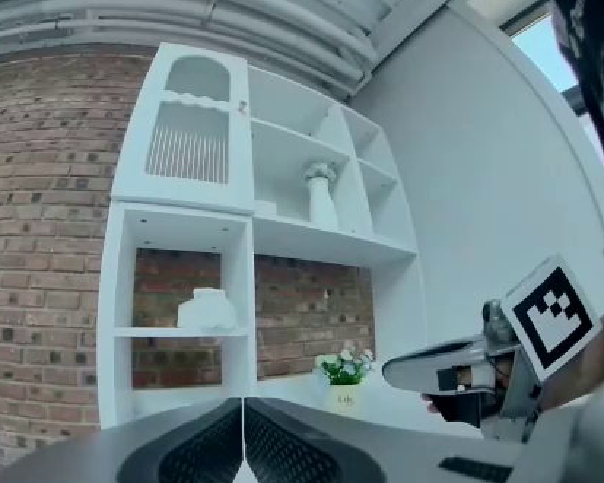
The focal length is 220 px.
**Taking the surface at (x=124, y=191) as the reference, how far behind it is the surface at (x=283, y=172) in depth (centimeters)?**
50.6 centimetres

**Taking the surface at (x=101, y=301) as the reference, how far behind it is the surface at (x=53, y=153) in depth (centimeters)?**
22.0 centimetres

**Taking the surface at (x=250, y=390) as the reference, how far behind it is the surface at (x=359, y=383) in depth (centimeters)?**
22.2 centimetres

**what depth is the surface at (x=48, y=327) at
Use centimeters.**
32.7 centimetres

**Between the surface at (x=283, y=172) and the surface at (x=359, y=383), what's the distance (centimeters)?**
75.3 centimetres

